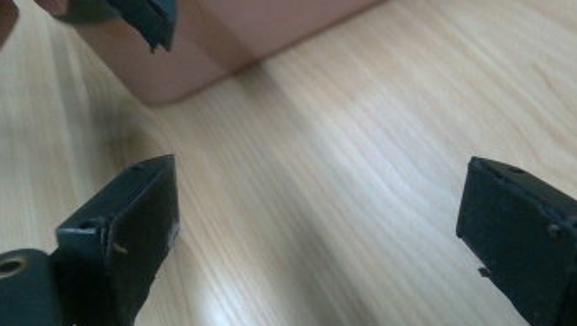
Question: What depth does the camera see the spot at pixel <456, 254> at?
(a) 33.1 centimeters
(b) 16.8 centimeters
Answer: (b) 16.8 centimeters

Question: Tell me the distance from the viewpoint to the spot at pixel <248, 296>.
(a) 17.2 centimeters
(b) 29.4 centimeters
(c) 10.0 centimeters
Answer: (a) 17.2 centimeters

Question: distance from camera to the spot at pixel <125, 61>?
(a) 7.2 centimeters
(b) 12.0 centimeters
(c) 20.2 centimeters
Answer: (c) 20.2 centimeters

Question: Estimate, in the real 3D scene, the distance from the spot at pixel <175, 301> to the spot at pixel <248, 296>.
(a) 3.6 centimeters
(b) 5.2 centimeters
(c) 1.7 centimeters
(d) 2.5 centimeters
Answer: (a) 3.6 centimeters

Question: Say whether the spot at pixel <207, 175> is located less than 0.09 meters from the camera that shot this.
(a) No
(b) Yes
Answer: (a) No

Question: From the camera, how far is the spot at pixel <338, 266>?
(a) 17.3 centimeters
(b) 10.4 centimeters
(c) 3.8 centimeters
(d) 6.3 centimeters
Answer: (a) 17.3 centimeters

